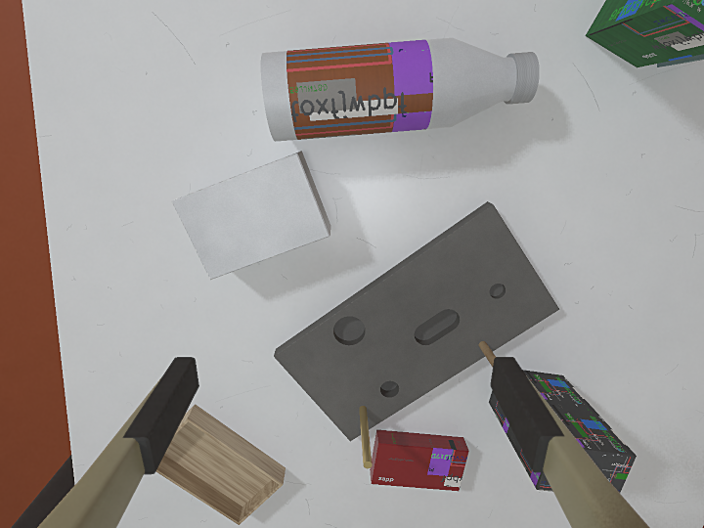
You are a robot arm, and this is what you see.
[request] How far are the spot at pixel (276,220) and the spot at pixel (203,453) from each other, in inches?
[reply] 9.2 inches
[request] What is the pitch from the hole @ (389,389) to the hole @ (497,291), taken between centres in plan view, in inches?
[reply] 4.7 inches
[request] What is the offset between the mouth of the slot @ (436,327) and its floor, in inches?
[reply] 0.4 inches
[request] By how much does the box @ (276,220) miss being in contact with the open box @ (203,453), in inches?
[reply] 5.1 inches
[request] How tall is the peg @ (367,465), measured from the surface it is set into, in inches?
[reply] 2.5 inches
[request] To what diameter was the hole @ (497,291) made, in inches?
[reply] 0.5 inches
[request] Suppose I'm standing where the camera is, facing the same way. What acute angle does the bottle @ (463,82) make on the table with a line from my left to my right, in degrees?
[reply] 4°
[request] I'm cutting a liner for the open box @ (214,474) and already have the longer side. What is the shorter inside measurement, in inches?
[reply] 2.2 inches
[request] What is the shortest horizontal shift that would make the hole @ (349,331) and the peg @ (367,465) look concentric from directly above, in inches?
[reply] 2.9 inches
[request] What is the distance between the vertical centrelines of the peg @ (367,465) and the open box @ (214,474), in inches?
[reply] 5.5 inches
